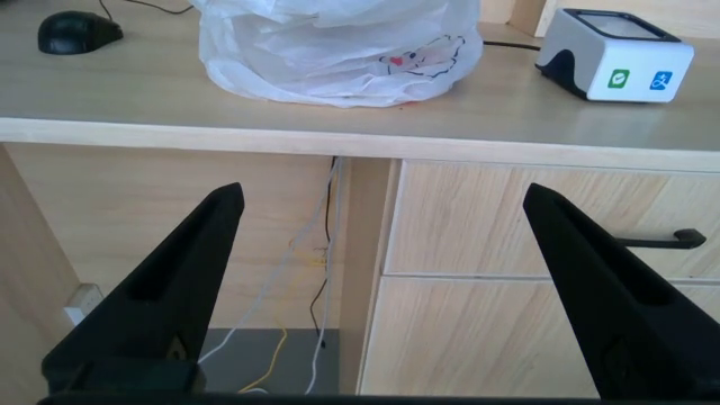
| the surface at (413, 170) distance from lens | 0.275 m |
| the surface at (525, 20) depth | 0.609 m |
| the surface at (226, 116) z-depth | 0.275 m |
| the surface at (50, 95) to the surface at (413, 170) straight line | 0.303 m |
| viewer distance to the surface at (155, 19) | 0.511 m |
